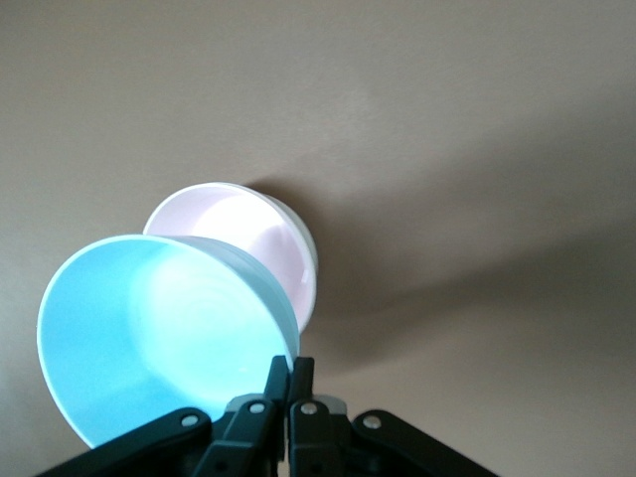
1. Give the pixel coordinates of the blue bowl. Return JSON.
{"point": [164, 333]}
